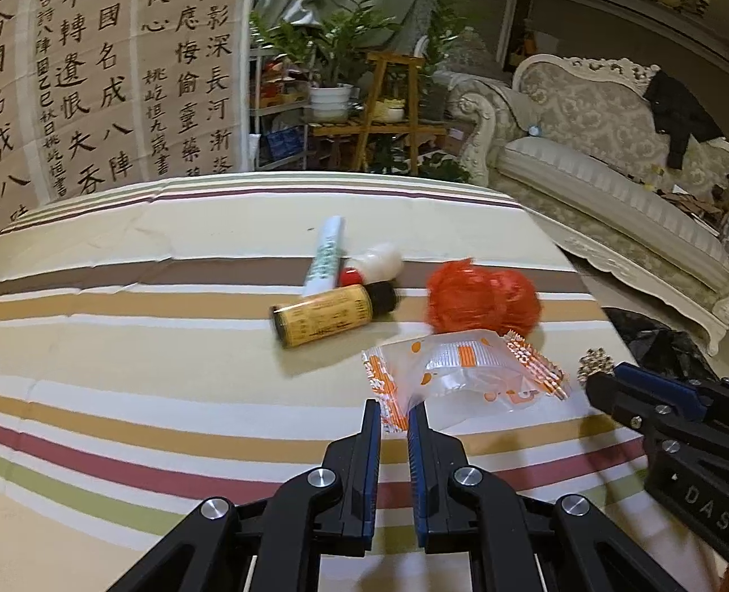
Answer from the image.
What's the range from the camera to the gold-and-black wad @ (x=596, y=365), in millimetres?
148 mm.

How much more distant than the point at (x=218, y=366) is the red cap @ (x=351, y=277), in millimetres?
39 mm.

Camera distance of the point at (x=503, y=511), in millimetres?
59 mm.

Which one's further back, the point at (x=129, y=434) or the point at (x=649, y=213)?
The point at (x=649, y=213).

